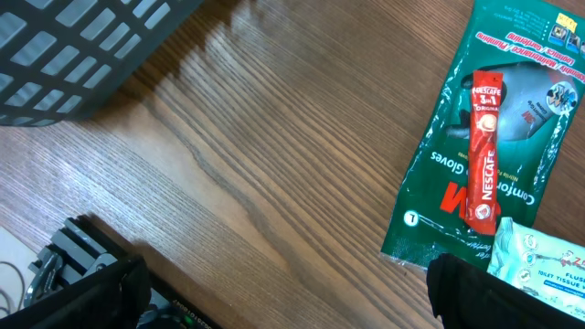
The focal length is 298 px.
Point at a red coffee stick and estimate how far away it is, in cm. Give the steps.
Location: (484, 150)
Edges: (481, 233), (489, 72)
Apparent size = sqrt((489 - 481)**2 + (233 - 72)**2) = 161 px
True size ~ 15.4 cm
Distance = focal length * true size / apparent size = 298 * 15.4 / 161 = 28.5 cm
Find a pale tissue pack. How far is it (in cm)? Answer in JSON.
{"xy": [539, 265], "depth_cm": 26.6}
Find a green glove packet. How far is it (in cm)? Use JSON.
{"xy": [435, 203], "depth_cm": 28.2}
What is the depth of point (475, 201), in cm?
27.5
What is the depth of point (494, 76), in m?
0.284
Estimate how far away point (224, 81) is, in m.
0.302
